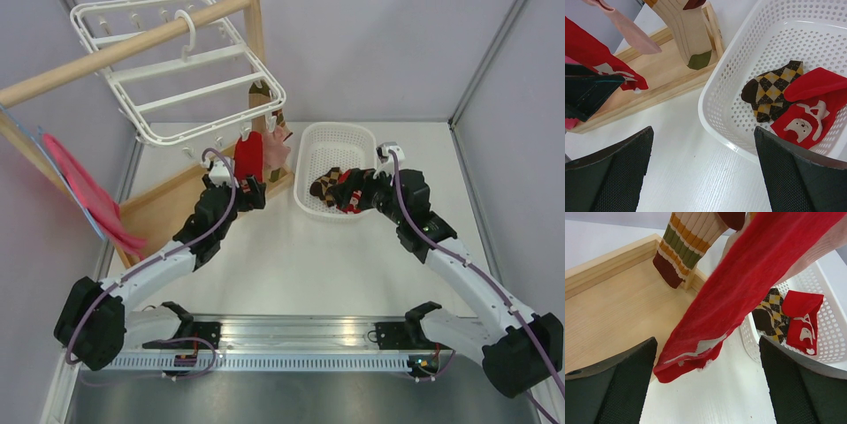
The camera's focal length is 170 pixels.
the spot at pixel (668, 404) z distance from camera:
284 millimetres
greater camera distance (the spot at pixel (668, 278), the striped sock near (684, 242)):
the spot at pixel (668, 278)
the spot at pixel (644, 275) depth estimate:
387 millimetres
3D dist the striped sock near (684, 242) to the spot at pixel (756, 366):
271 millimetres
straight-line distance the spot at pixel (632, 358) to the spot at pixel (668, 278):
260 millimetres
depth order the spot at pixel (632, 358) vs the spot at pixel (783, 327) - farther:
the spot at pixel (783, 327)
the spot at pixel (810, 352) depth value:
382 millimetres
